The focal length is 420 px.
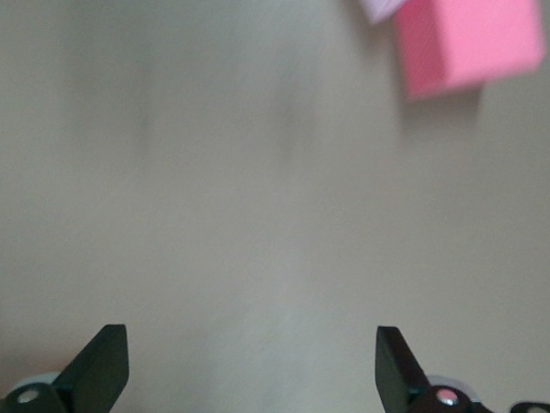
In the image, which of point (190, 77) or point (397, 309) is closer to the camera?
point (190, 77)

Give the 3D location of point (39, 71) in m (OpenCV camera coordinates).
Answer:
(-0.153, -0.088, 0.272)

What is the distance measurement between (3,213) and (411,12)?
0.300 m

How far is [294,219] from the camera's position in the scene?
0.981 ft

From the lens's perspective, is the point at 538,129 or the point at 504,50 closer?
the point at 504,50

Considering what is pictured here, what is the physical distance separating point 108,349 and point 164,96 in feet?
0.619

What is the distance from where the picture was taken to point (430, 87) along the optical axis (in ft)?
0.895

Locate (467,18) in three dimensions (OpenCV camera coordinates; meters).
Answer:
(0.111, -0.109, 0.238)

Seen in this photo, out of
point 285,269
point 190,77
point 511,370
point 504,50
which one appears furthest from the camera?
point 511,370

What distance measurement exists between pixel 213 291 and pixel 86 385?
177 mm

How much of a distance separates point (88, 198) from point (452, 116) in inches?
10.29

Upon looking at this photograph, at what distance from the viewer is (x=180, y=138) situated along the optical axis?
0.285m

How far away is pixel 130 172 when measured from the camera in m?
0.284

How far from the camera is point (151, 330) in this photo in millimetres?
297

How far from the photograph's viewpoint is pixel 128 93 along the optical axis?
0.915 ft

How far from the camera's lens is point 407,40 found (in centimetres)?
28.6

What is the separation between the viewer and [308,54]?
0.288 metres

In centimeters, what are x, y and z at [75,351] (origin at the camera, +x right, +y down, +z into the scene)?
(-13.7, 9.9, 29.3)

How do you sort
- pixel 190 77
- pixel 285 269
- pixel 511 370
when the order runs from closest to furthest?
pixel 190 77
pixel 285 269
pixel 511 370

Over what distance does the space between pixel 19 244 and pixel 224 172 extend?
14.4 centimetres

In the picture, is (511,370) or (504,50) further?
(511,370)

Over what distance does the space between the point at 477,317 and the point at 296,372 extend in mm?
143

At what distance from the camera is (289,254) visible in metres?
0.301
